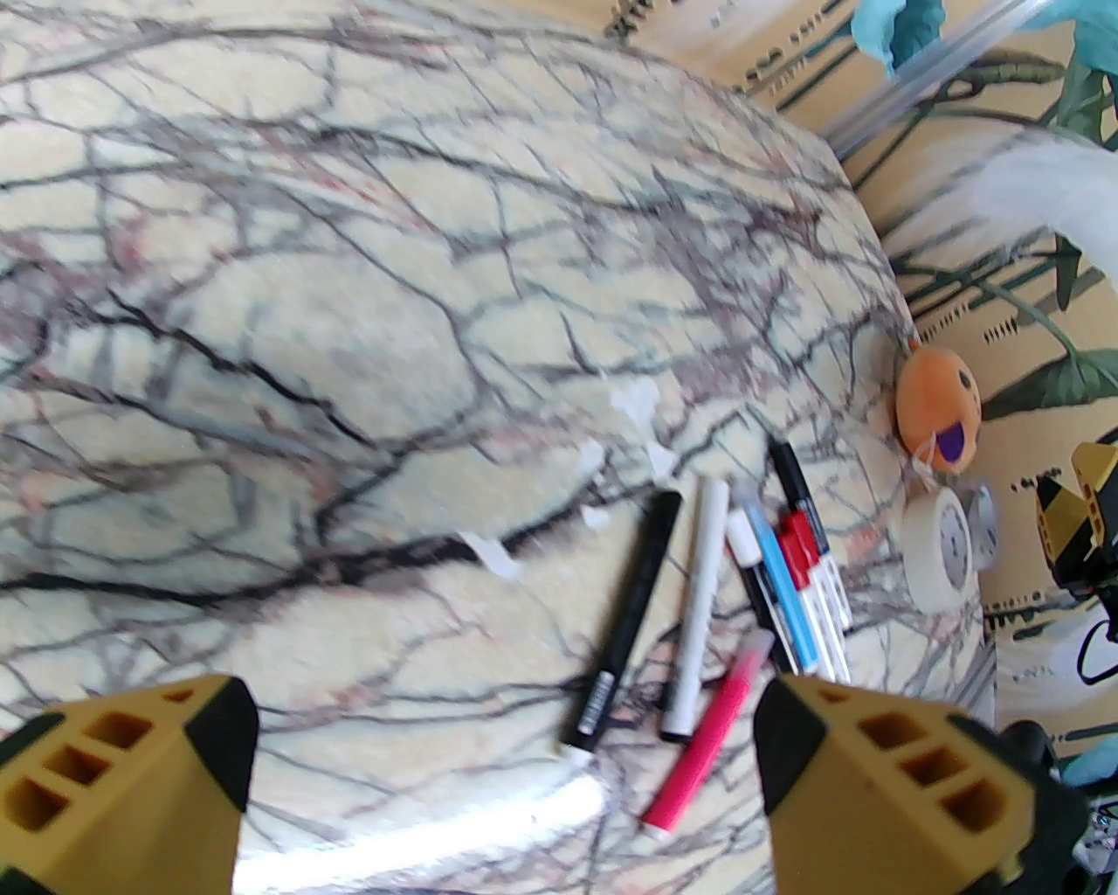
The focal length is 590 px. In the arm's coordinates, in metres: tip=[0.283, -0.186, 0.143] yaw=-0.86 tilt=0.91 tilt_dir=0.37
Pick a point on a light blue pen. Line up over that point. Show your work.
Light blue pen: at (770, 548)
Going straight down, the gripper lands at: (340, 664)
Offset right in the picture ≈ 0.234 m
Offset up in the picture ≈ 0.053 m
Picture right, in the arm's axes = (cos(yaw), sin(yaw)) = (cos(-0.86), sin(-0.86)) = (0.652, -0.758)
Picture up, in the arm's axes = (-sin(yaw), cos(yaw)) = (0.758, 0.652)
Move = offset right × picture right + offset up × picture up = 0.234 × (0.652, -0.758) + 0.053 × (0.758, 0.652) = (0.193, -0.143) m
New position = tip + move = (0.283, -0.186) + (0.193, -0.143) = (0.476, -0.329) m
Length of the move = √(0.193² + (-0.143)²) = 0.240 m
Already lined up (within 0.02 m)? 0.240 ≥ 0.02, so no
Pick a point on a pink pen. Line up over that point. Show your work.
Pink pen: at (688, 775)
Going straight down, the gripper lands at: (340, 664)
Offset right in the picture ≈ 0.167 m
Offset up in the picture ≈ -0.067 m
Picture right, in the arm's axes = (cos(yaw), sin(yaw)) = (cos(-0.86), sin(-0.86)) = (0.652, -0.758)
Picture up, in the arm's axes = (-sin(yaw), cos(yaw)) = (0.758, 0.652)
Move = offset right × picture right + offset up × picture up = 0.167 × (0.652, -0.758) + (-0.067) × (0.758, 0.652) = (0.058, -0.170) m
New position = tip + move = (0.283, -0.186) + (0.058, -0.170) = (0.341, -0.356) m
Length of the move = √(0.058² + (-0.170)²) = 0.180 m
Already lined up (within 0.02 m)? 0.180 ≥ 0.02, so no
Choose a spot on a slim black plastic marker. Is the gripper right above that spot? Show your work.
Slim black plastic marker: at (588, 725)
Going straight down, the gripper lands at: (340, 664)
Offset right in the picture ≈ 0.105 m
Offset up in the picture ≈ -0.030 m
Picture right, in the arm's axes = (cos(yaw), sin(yaw)) = (cos(-0.86), sin(-0.86)) = (0.652, -0.758)
Picture up, in the arm's axes = (-sin(yaw), cos(yaw)) = (0.758, 0.652)
Move = offset right × picture right + offset up × picture up = 0.105 × (0.652, -0.758) + (-0.030) × (0.758, 0.652) = (0.046, -0.099) m
New position = tip + move = (0.283, -0.186) + (0.046, -0.099) = (0.329, -0.285) m
Length of the move = √(0.046² + (-0.099)²) = 0.109 m
Lined up (within 0.02 m)? 0.109 ≥ 0.02, so no
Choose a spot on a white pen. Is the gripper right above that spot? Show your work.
White pen: at (677, 725)
Going straight down, the gripper lands at: (340, 664)
Offset right in the picture ≈ 0.156 m
Offset up in the picture ≈ -0.038 m
Picture right, in the arm's axes = (cos(yaw), sin(yaw)) = (cos(-0.86), sin(-0.86)) = (0.652, -0.758)
Picture up, in the arm's axes = (-sin(yaw), cos(yaw)) = (0.758, 0.652)
Move = offset right × picture right + offset up × picture up = 0.156 × (0.652, -0.758) + (-0.038) × (0.758, 0.652) = (0.073, -0.143) m
New position = tip + move = (0.283, -0.186) + (0.073, -0.143) = (0.356, -0.329) m
Length of the move = √(0.073² + (-0.143)²) = 0.161 m
Lined up (within 0.02 m)? 0.161 ≥ 0.02, so no
